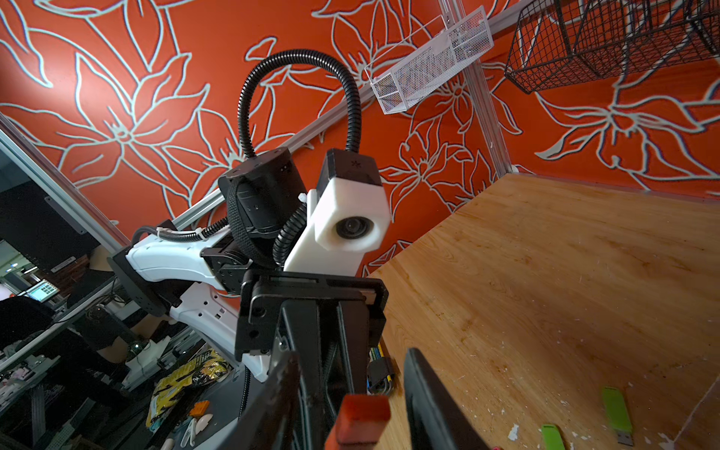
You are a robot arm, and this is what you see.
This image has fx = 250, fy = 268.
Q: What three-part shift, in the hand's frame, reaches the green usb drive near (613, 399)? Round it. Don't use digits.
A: Right: thirty-one centimetres, down: twenty-two centimetres, forward: twelve centimetres
